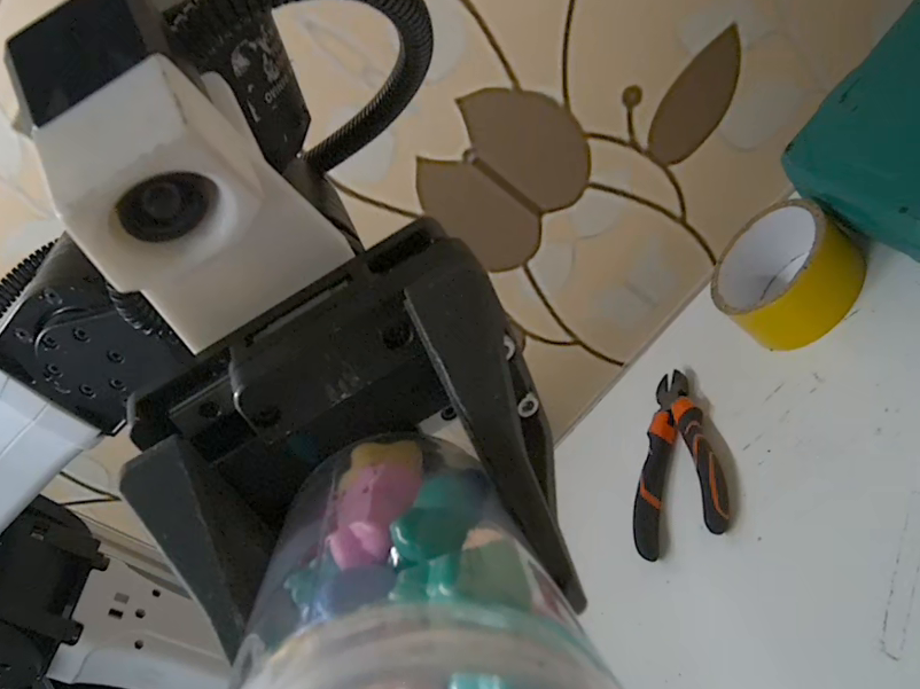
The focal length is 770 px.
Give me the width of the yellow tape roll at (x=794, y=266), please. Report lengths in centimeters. Looks like 9.7 cm.
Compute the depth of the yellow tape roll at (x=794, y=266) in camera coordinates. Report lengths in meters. It's 0.546 m away.
